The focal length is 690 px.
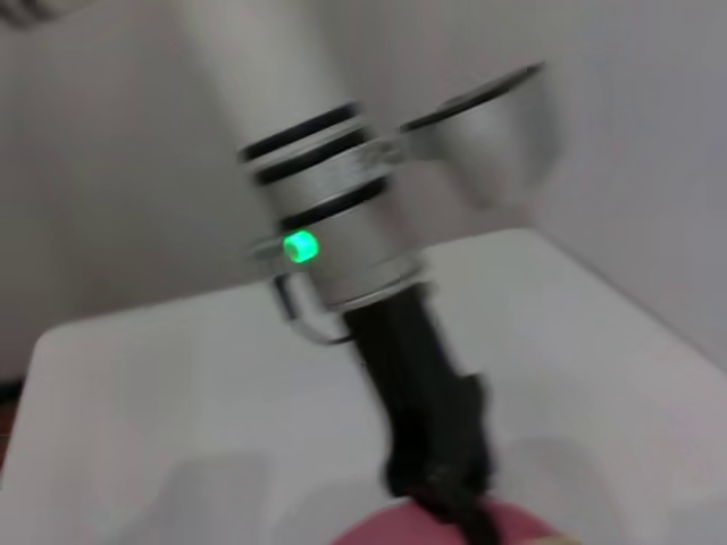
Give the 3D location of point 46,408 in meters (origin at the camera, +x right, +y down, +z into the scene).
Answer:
(-0.277, 0.114, 0.591)

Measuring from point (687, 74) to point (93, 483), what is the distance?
1.750 ft

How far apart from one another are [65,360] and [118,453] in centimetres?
16.0

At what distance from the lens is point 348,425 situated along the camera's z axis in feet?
1.75

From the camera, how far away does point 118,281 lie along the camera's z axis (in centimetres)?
106.7

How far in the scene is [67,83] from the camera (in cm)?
89.5

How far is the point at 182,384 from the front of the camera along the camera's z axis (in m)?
0.60

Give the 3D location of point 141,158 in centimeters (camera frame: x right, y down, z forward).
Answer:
(-31.7, -16.0, 95.6)

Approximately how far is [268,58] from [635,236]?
0.47m

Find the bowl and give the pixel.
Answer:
(386, 531)

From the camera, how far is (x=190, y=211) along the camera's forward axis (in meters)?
1.00

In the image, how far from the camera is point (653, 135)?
1.893 feet

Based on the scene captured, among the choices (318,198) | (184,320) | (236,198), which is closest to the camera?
(318,198)

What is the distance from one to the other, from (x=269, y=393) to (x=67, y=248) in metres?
0.60

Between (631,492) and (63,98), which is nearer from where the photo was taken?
(631,492)

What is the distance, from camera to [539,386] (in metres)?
0.55

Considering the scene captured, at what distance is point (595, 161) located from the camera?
66.7 cm
